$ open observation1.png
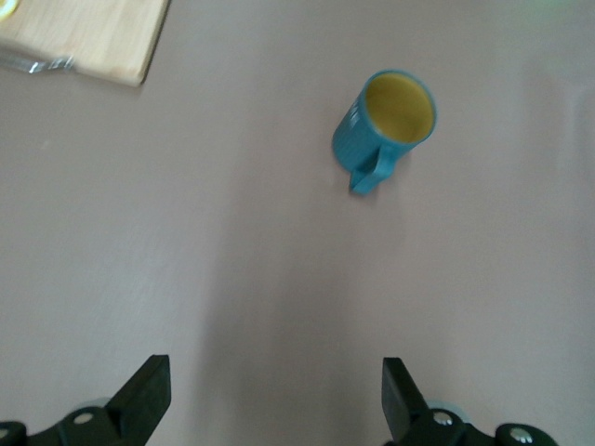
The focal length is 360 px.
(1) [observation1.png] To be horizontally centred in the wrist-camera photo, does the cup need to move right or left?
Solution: Left
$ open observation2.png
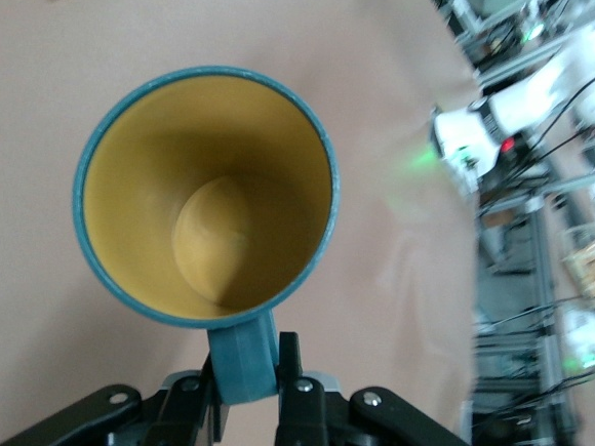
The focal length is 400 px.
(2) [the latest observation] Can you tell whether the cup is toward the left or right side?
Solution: Left
